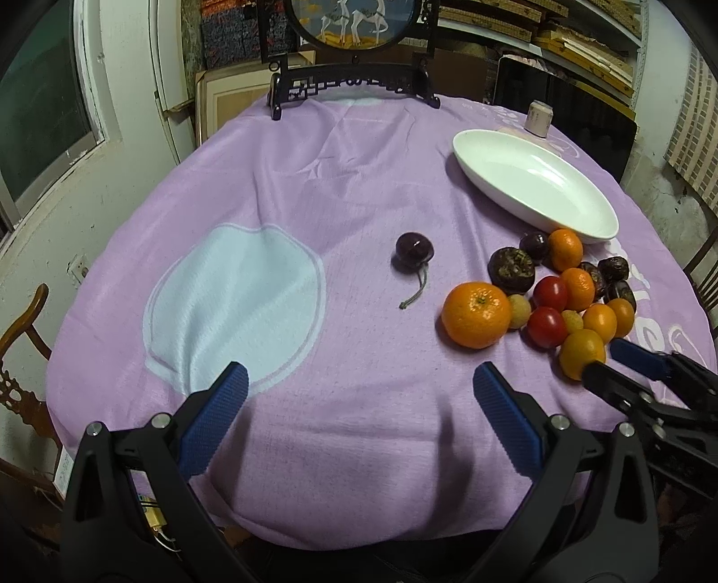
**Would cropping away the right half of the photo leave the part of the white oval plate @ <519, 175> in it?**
no

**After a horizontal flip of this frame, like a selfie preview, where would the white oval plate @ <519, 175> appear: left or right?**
left

